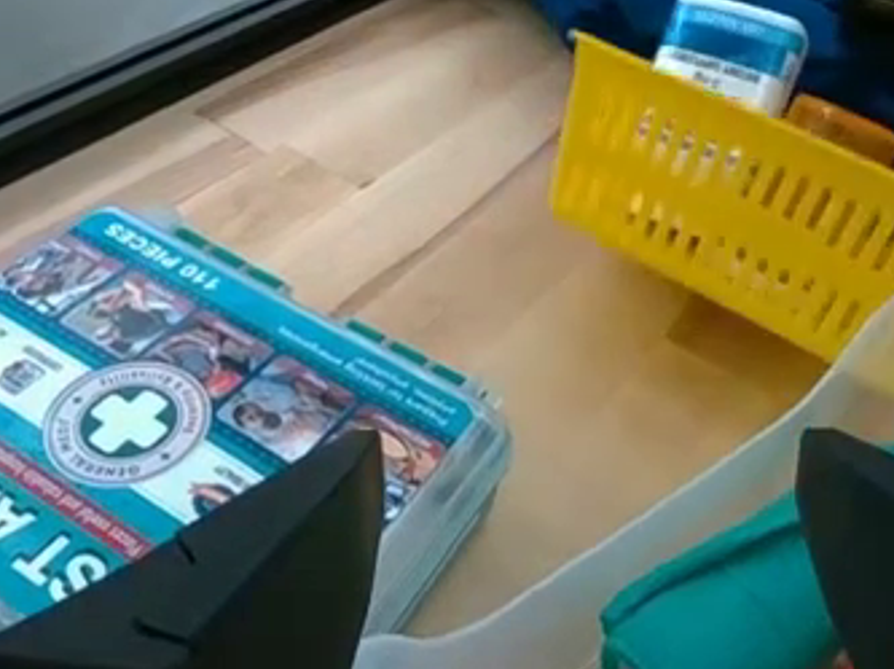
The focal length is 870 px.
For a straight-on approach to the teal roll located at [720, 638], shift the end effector 36 millimeters to the right and 84 millimeters down.
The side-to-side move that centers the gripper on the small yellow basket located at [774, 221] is 65 millimeters to the right.
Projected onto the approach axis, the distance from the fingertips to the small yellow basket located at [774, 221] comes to 153 millimeters.
